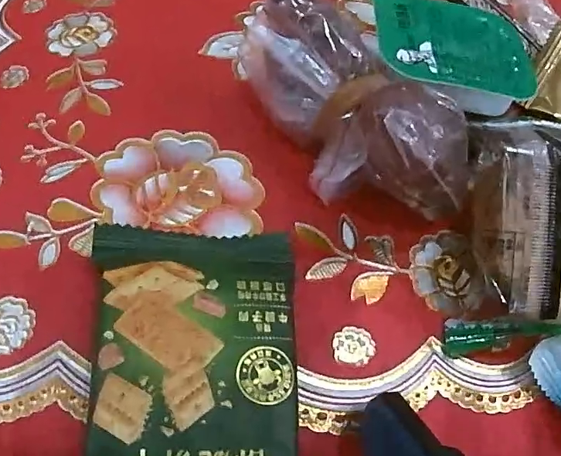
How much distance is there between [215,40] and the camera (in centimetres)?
17.0

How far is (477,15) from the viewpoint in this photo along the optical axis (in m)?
0.14

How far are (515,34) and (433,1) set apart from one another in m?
0.03

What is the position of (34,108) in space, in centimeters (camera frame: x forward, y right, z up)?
(14.0, -8.0, 4.1)

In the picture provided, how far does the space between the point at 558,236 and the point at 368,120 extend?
64mm

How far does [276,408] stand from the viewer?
0.10 metres

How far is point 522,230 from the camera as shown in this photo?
0.390ft

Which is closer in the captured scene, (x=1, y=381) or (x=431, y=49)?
(x=1, y=381)

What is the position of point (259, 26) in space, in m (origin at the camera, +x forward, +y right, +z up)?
(0.125, -0.004, 0.056)

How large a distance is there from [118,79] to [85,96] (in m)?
0.01

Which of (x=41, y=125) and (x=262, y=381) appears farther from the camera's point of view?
(x=41, y=125)

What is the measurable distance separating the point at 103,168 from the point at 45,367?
0.06m

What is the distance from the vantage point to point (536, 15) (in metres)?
0.19

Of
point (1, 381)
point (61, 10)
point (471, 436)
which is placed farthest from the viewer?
point (61, 10)

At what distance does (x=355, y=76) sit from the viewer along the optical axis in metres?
0.12

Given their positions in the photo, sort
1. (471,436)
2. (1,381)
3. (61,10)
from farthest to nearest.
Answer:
(61,10) > (471,436) > (1,381)

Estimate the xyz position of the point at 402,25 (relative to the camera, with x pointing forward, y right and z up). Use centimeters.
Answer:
(13.9, 4.1, 6.3)

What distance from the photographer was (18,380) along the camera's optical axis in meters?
0.10

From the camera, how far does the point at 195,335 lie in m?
0.11

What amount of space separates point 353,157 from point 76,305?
83 mm

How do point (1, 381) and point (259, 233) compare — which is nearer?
point (1, 381)

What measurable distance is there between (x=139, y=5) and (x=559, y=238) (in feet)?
0.56

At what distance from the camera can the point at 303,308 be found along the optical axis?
0.13 meters
